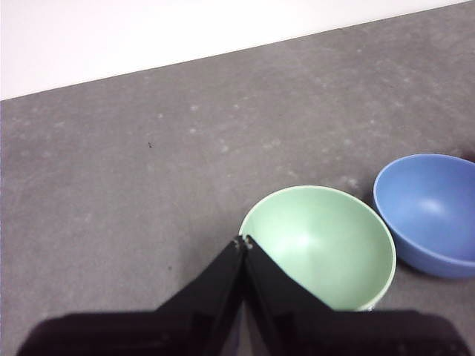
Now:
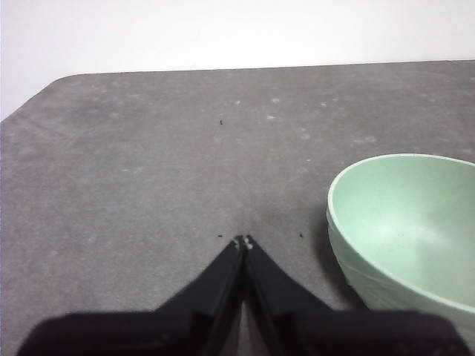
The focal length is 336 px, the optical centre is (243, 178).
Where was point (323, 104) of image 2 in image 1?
[236, 106]
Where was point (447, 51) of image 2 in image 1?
[338, 19]
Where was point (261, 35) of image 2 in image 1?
[168, 33]
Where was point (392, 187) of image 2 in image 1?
[285, 211]
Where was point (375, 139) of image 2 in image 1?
[279, 142]
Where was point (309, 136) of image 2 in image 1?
[227, 147]
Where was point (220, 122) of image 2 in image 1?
[149, 145]
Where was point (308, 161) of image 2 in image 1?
[229, 176]
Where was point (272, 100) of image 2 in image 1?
[191, 108]
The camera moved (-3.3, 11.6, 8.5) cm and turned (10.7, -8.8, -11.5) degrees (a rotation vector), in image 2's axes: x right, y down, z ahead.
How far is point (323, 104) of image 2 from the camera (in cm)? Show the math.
In image 1: (236, 106)
Lens distortion: small
Without the rotation = (236, 106) rotated by (-10.7, 8.8, 11.5) degrees = (295, 174)
Disparity in y = 174 − 104 = 70 px
Pixels from centre = 174 − 178 = -4 px
Depth = (focal length × move down − pixels from centre × move ahead) / disparity = (336 × 11.6 − (-4) × 8.5) / 70 = (3897.6 − (-34)) / 70 = 3931.6 / 70 = 56.2 cm
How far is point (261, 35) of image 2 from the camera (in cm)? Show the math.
In image 1: (168, 33)
Lens distortion: small
Without the rotation = (168, 33) rotated by (-10.7, 8.8, 11.5) degrees = (245, 98)
Disparity in y = 98 − 35 = 63 px
Pixels from centre = 98 − 178 = -80 px
Depth = (focal length × move down − pixels from centre × move ahead) / disparity = (336 × 11.6 − (-80) × 8.5) / 63 = (3897.6 − (-680)) / 63 = 4577.6 / 63 = 72.7 cm
